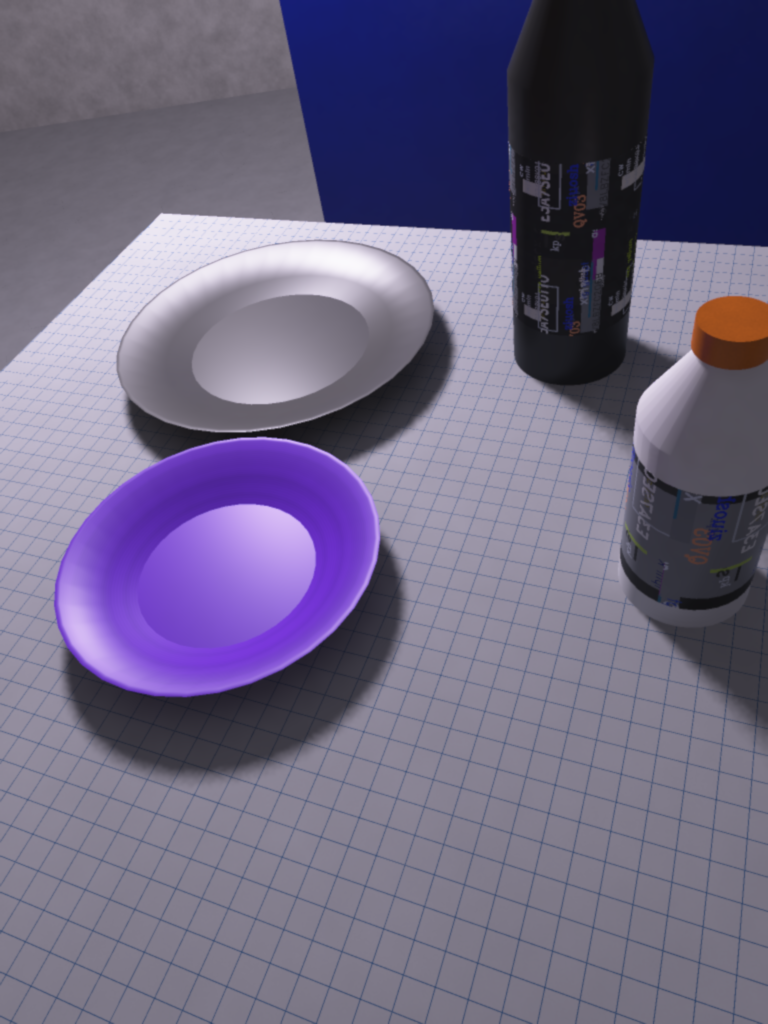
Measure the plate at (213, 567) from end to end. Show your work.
Actual span ≈ 18.1 cm
Opposite edges: (62, 635), (371, 498)
Span in pixels = √((371 − 62)² + (635 − 498)²) = 338 px
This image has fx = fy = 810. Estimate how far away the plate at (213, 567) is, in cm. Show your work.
Depth = focal length × actual span / span in pixels = 810 × 18.1 / 338 = 43.4 cm
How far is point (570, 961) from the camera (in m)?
0.312
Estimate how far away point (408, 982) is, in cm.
31.5
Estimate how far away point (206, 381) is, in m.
0.592
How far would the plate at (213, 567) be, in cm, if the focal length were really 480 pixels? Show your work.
Depth = focal length × actual span / span in pixels = 480 × 18.1 / 338 = 25.7 cm
